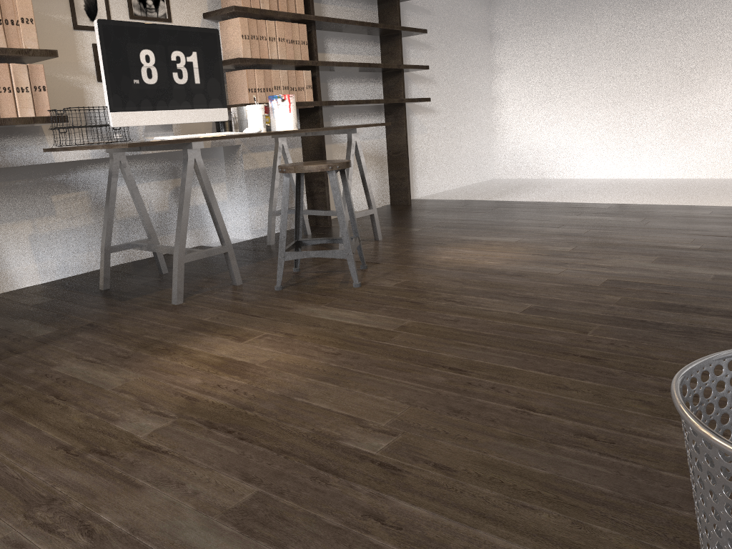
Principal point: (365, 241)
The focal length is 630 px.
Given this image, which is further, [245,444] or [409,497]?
[245,444]

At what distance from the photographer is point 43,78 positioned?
2.69 m

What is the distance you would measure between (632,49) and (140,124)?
175 inches

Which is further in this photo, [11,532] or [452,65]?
[452,65]

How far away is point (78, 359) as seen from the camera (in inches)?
79.5

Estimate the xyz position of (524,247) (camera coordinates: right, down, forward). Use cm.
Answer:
(80, 3, 318)

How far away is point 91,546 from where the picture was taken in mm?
1084

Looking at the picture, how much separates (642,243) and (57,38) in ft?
9.69

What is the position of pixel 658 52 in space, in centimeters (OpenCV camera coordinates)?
(250, -161, 541)

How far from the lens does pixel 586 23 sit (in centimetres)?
573

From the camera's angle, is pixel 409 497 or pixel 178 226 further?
pixel 178 226

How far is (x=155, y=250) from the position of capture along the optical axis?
9.47ft

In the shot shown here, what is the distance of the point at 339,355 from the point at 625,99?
4.74 metres

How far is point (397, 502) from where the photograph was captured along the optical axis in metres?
1.15

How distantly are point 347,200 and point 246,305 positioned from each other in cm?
70

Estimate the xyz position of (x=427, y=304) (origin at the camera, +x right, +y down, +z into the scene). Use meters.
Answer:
(0.23, 0.23, 2.33)

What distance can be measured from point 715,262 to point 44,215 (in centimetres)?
310

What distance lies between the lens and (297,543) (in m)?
1.06

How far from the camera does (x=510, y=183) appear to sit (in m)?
6.05

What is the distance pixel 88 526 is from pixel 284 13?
3189mm

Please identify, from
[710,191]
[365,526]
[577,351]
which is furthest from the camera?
[710,191]

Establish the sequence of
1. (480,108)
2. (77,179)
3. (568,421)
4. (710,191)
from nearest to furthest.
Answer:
(568,421)
(77,179)
(710,191)
(480,108)

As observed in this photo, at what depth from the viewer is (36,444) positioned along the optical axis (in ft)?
4.81
